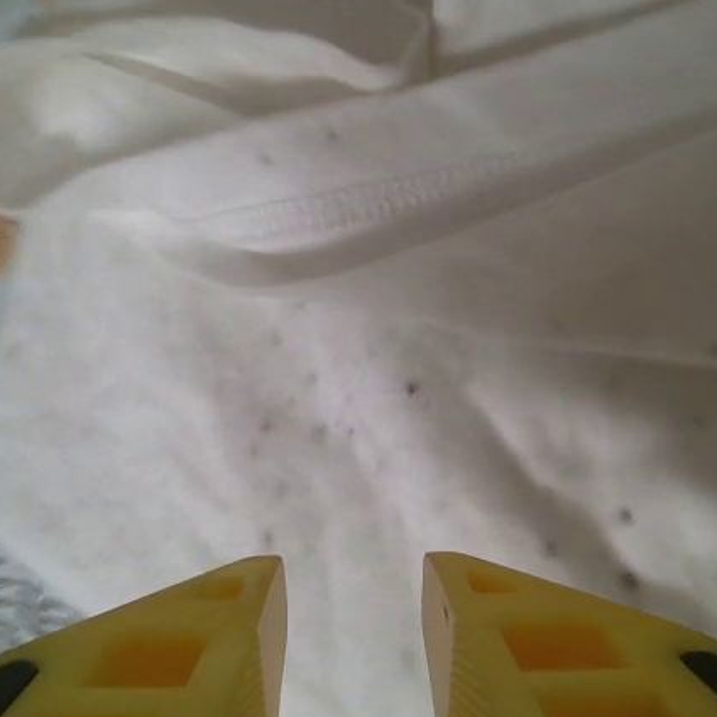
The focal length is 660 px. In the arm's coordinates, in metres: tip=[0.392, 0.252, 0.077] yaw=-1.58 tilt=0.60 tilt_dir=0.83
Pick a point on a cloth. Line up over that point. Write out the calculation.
Cloth: at (279, 320)
Where the gripper would land: (449, 501)
Error right in the image ≈ -0.040 m
Error up in the image ≈ 0.037 m
Image right, in the arm's axes = (cos(yaw), sin(yaw)) = (cos(-1.58), sin(-1.58)) = (-0.009, -1.000)
Image up, in the arm's axes = (-sin(yaw), cos(yaw)) = (1.000, -0.009)
Move = error right * image right + error up * image up = -0.040 * (-0.009, -1.000) + 0.037 * (1.000, -0.009) = (0.037, 0.040) m
New position = tip + move = (0.392, 0.252) + (0.037, 0.040) = (0.429, 0.292) m
Distance to move = sqrt(0.037^2 + 0.040^2) = 0.054 m
Lined up before moving (within 0.02 m)? 0.054 >= 0.02, so no
